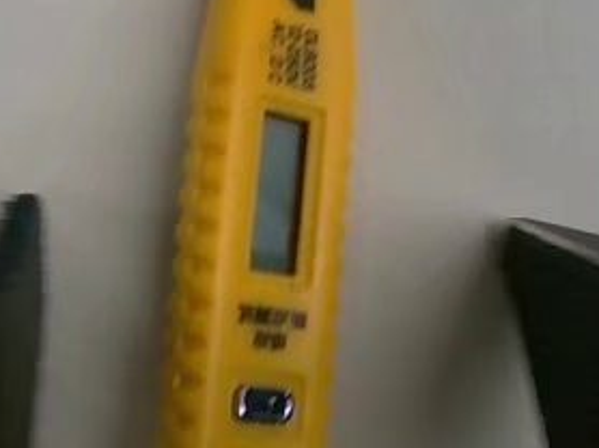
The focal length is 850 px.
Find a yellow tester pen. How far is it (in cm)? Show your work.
Position in the image: (263, 261)
Endpoints: (185, 178), (346, 192)
Size in the image = √((346 − 185)² + (192 − 178)²) = 162 px
Real size ≈ 1.8 cm
Distance = focal length × real size / size in the image = 850 × 1.8 / 162 = 9.4 cm
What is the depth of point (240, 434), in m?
0.088
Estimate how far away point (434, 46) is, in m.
0.100
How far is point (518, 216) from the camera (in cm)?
10.0
